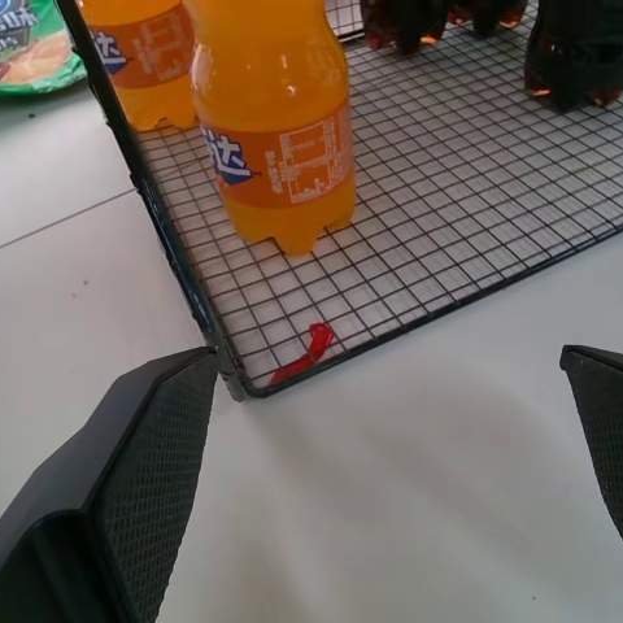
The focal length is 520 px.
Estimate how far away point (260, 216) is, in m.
0.227
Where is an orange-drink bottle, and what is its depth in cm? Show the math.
Pixel: (273, 117)
Edge pixels: (203, 130), (351, 122)
Apparent span = sqrt((351 - 203)**2 + (130 - 122)**2) = 148 px
Real span ~ 5.9 cm
Distance = focal length * real span / apparent span = 520 * 5.9 / 148 = 20.7 cm
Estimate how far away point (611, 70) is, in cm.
27.6
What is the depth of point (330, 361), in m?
0.200
